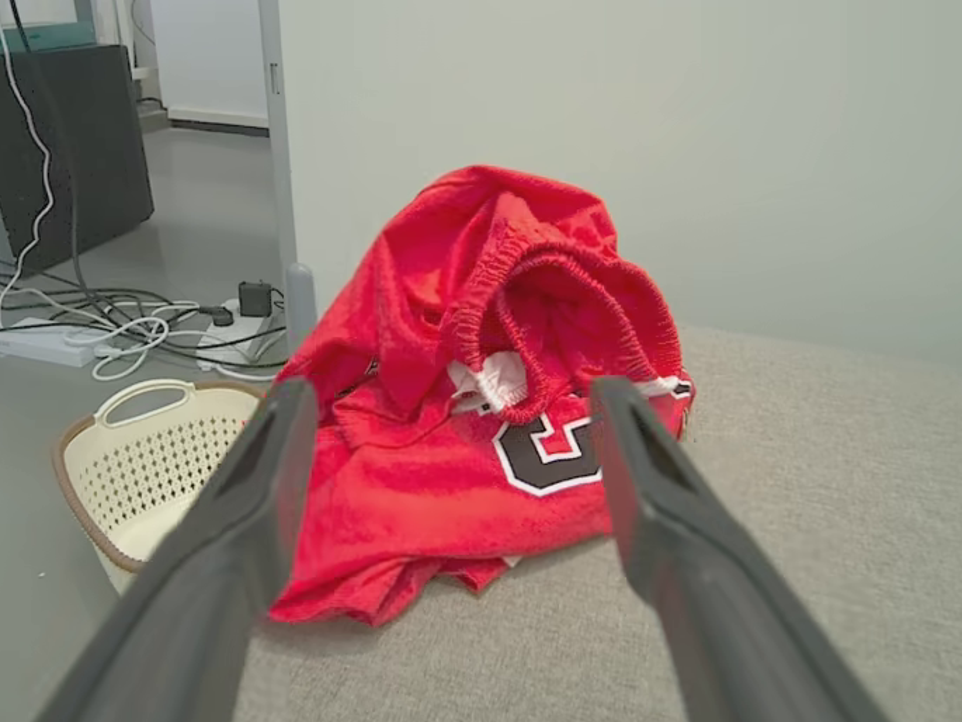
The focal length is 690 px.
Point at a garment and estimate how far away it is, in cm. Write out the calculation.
Position in the image: (497, 309)
Edges: (478, 590), (496, 169)
Apparent span = sqrt((496 - 478)**2 + (590 - 169)**2) = 421 px
True span ~ 20.0 cm
Depth = focal length * true span / apparent span = 690 * 20.0 / 421 = 32.8 cm
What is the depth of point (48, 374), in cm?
116.9
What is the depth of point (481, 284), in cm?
29.8
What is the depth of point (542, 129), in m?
0.78
